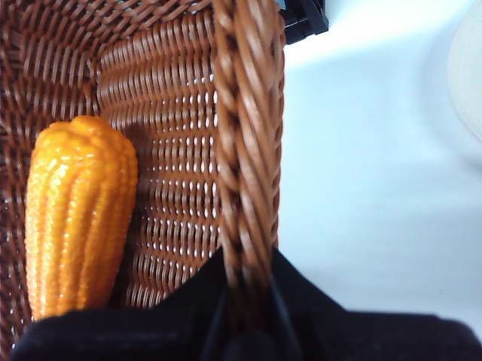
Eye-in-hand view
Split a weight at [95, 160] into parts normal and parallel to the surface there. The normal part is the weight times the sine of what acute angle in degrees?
27 degrees
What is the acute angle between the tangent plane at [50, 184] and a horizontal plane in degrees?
35 degrees
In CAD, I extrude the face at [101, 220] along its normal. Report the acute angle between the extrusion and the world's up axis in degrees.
86 degrees
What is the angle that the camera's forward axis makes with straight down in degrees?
42 degrees
